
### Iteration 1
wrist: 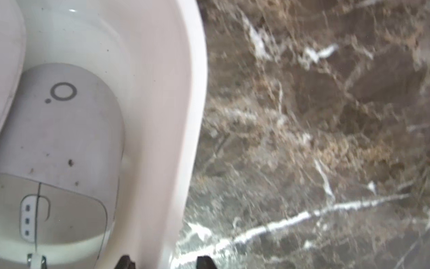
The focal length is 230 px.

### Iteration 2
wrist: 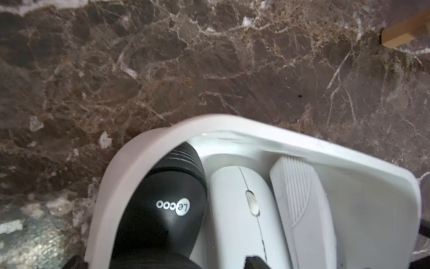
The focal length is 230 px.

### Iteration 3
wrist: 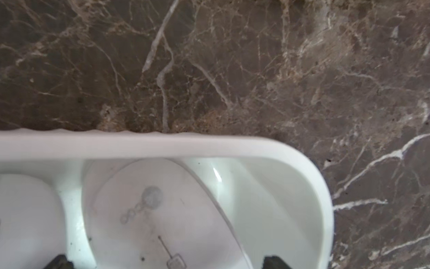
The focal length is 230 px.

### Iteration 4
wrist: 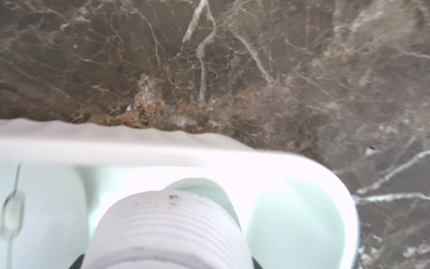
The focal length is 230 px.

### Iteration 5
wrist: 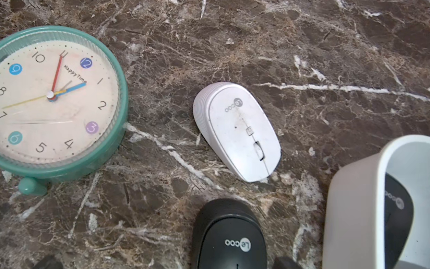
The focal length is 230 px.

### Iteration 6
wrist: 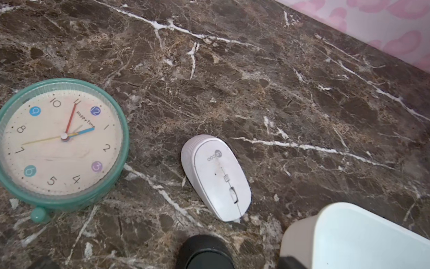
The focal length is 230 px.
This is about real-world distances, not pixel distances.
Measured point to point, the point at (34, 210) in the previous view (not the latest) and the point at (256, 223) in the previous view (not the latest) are 0.184 meters apart.
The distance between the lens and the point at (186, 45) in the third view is 0.129 meters.
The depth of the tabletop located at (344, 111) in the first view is 0.199 meters.
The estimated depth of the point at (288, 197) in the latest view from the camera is 0.318 meters.
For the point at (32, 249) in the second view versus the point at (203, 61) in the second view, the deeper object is the point at (203, 61) in the second view.
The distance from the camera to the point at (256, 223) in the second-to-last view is 0.197 meters.
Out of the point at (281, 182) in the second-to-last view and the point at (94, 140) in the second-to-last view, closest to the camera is the point at (94, 140) in the second-to-last view.
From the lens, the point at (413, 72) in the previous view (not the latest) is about 0.355 meters away.
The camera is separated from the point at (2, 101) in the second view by 0.094 meters.
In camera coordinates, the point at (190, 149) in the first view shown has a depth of 0.072 meters.
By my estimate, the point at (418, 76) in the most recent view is 0.582 meters from the camera.
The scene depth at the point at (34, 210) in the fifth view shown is 0.164 meters.
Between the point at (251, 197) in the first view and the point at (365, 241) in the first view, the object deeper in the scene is the point at (365, 241) in the first view.
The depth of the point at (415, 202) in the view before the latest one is 0.284 meters.
